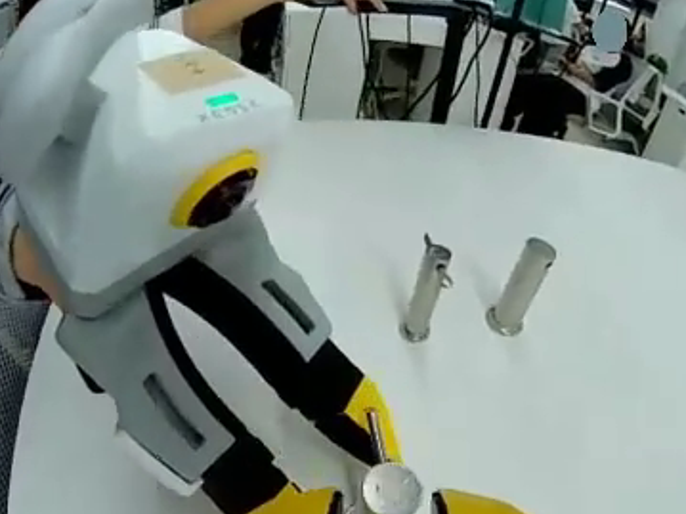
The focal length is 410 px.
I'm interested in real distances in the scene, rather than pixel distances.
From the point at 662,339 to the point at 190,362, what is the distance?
0.332 m

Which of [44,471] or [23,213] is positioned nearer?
[23,213]

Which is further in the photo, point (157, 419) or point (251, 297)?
point (251, 297)

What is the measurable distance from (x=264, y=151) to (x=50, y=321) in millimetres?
228

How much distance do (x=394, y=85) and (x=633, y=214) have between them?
2134 mm

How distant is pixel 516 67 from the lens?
1939 mm

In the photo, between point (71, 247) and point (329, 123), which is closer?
point (71, 247)

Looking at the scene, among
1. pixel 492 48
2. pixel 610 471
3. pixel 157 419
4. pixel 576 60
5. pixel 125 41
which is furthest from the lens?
pixel 576 60

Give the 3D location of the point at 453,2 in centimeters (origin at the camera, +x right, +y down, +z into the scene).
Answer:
(13.4, -33.3, 43.3)

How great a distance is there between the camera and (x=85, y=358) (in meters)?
0.096

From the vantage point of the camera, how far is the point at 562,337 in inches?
9.48

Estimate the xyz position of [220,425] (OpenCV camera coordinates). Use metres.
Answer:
(-0.038, 0.050, 0.112)

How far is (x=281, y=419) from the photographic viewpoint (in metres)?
0.187

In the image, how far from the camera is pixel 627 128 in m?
2.734

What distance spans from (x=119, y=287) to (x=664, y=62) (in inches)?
184.71

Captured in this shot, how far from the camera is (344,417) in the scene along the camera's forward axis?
144mm

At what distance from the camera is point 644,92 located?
251.3cm

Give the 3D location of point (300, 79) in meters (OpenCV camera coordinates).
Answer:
(-0.208, -0.868, 1.828)

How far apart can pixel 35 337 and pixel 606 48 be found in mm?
2807

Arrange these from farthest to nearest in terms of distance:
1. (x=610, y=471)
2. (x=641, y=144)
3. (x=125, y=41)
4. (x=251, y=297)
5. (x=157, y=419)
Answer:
(x=641, y=144) → (x=610, y=471) → (x=251, y=297) → (x=157, y=419) → (x=125, y=41)

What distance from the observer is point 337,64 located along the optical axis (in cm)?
176.7

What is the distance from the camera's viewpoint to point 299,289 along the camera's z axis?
0.157 m

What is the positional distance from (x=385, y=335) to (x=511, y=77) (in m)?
2.073
